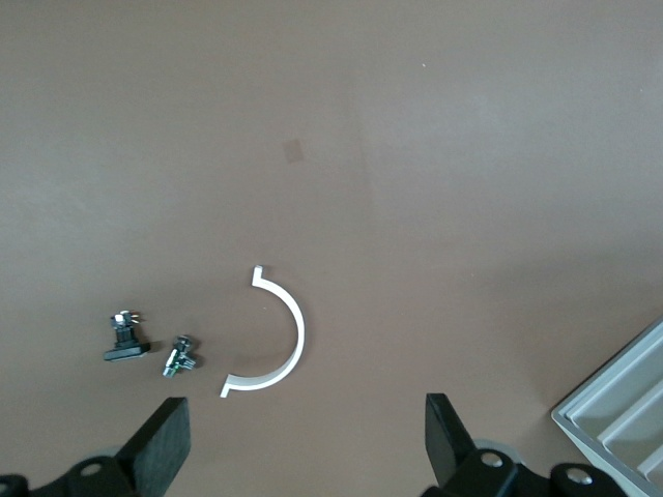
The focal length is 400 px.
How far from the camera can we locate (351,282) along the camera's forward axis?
58.4 cm

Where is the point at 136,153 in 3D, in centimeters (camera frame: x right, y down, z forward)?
(-26.7, -13.4, 53.7)

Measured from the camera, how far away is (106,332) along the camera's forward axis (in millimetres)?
565

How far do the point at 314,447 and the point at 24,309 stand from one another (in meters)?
0.461

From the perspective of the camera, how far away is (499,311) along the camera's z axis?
60.7 centimetres

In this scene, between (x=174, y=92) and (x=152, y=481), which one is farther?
(x=174, y=92)

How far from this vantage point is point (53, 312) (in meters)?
0.556

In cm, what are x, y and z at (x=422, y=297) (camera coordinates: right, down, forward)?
(12.9, 6.6, 59.5)

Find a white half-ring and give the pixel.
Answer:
(300, 332)

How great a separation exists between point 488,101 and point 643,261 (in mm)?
348

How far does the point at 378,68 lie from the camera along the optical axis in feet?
1.792

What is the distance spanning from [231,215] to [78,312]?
0.837 feet

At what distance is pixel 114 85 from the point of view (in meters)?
0.523

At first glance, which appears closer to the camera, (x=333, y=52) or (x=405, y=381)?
(x=333, y=52)

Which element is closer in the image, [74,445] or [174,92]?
[174,92]

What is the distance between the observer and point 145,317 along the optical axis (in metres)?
0.567

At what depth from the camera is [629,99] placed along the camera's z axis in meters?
0.578

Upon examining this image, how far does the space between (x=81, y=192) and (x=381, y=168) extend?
0.411 m
